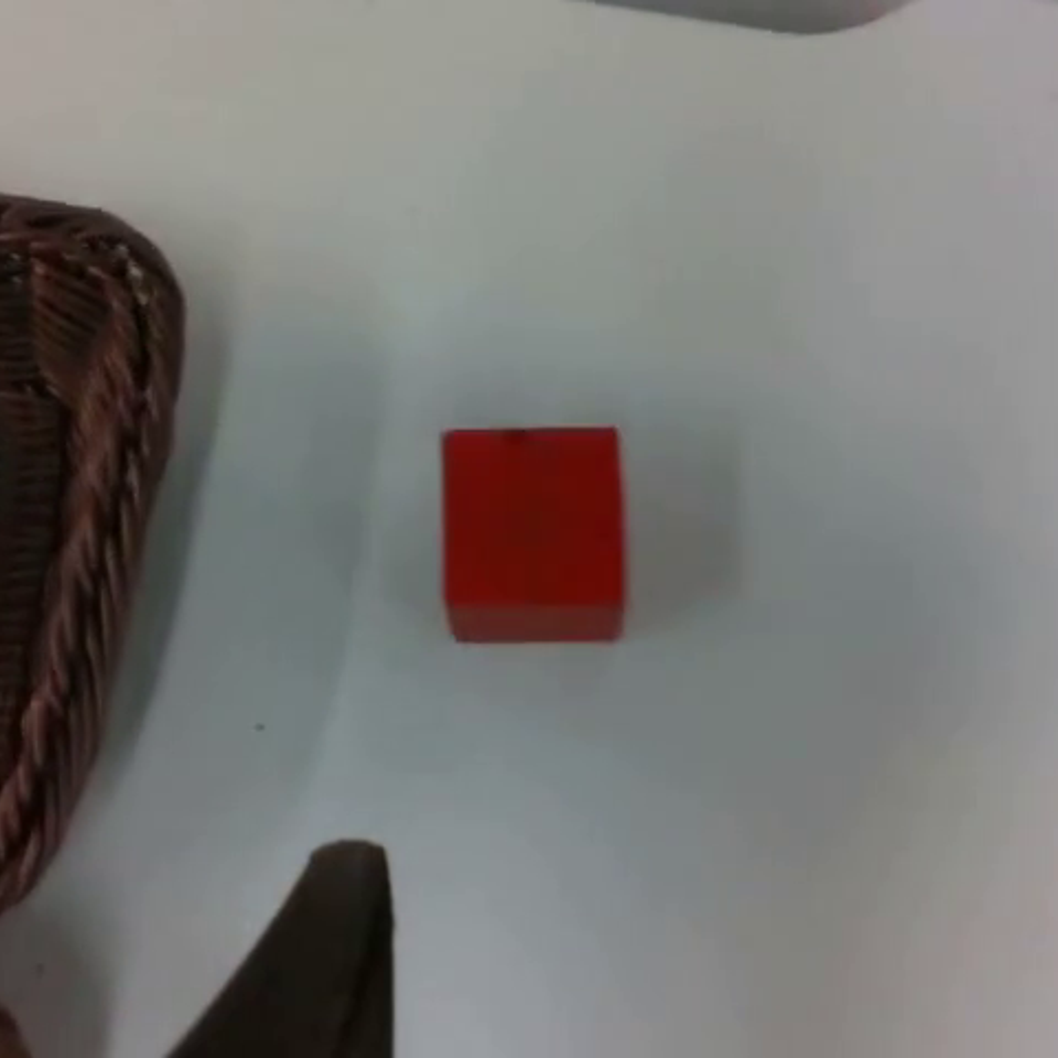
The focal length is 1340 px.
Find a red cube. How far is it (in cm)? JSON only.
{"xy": [532, 532], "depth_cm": 35.5}
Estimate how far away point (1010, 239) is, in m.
0.426
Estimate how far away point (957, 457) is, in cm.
40.5
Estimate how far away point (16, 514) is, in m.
0.401
